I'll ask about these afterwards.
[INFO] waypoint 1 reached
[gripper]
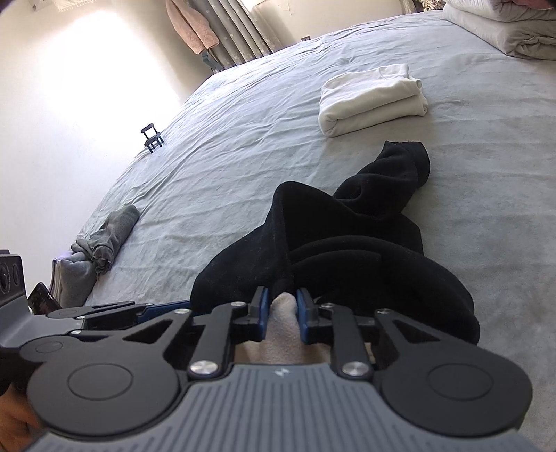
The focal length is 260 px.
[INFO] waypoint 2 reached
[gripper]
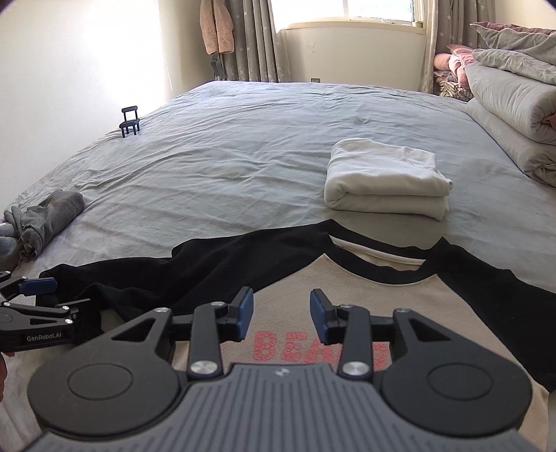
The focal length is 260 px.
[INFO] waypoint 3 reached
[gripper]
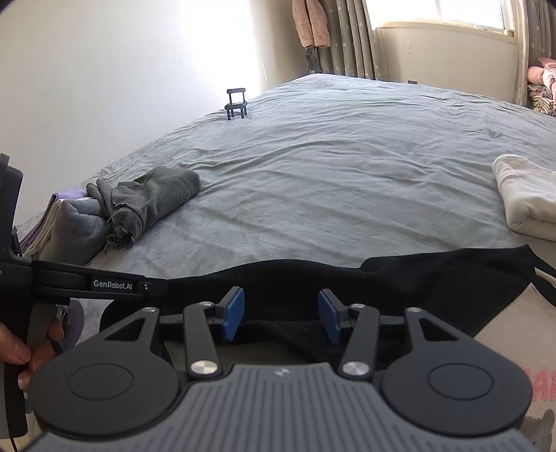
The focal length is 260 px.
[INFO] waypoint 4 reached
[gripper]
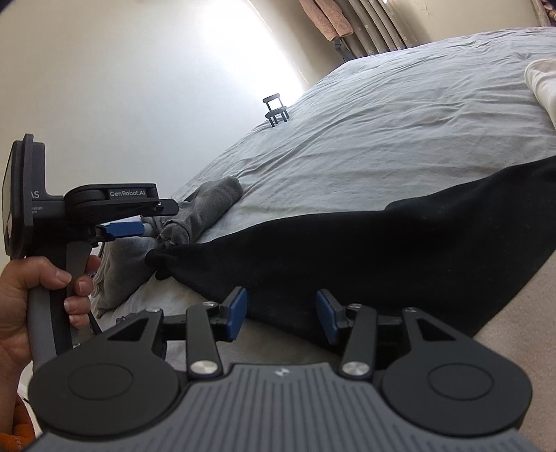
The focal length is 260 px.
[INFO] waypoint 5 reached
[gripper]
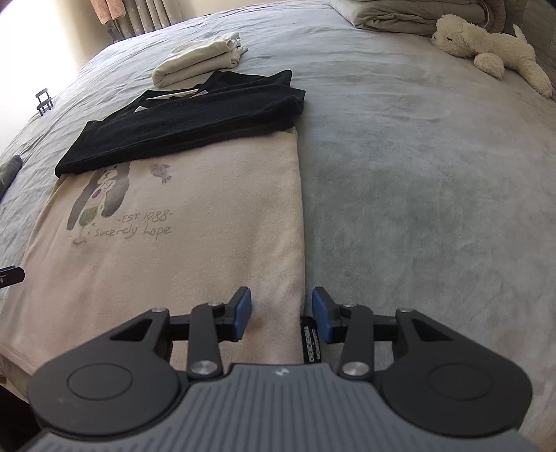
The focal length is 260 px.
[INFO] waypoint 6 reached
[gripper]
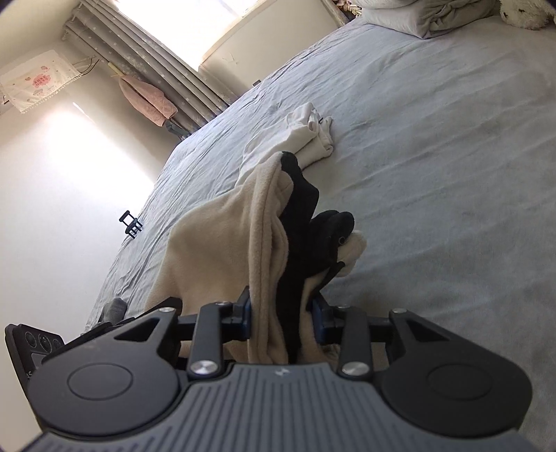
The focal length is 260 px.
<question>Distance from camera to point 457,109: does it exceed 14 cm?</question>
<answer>yes</answer>
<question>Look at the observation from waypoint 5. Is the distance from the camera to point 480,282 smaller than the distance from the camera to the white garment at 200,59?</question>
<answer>yes</answer>
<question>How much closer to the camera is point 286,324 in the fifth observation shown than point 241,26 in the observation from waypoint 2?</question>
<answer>166 cm</answer>
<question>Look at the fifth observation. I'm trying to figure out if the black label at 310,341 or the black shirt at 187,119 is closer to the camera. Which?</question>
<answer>the black label</answer>
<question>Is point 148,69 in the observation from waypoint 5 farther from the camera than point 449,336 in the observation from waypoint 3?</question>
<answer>yes</answer>
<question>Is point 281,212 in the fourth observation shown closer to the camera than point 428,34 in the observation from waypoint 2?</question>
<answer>yes</answer>
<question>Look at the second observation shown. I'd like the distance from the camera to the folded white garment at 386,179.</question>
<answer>about 32 cm</answer>
